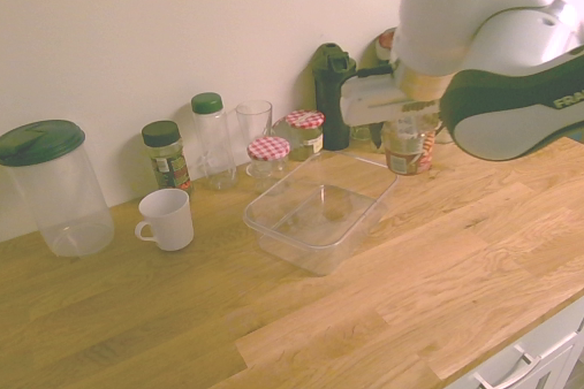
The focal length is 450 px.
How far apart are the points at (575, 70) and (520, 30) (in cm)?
8.6
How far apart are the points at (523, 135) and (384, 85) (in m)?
0.206
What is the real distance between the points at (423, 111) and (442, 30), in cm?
18.1
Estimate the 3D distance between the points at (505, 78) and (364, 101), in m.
0.213
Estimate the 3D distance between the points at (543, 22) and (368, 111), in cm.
23.1
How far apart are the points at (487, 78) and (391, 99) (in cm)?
19.8
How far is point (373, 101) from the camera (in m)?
0.567
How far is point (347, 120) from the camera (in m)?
0.594
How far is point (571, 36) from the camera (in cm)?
39.2
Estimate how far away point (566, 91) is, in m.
0.335
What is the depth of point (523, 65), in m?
0.368
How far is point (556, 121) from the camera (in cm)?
36.1
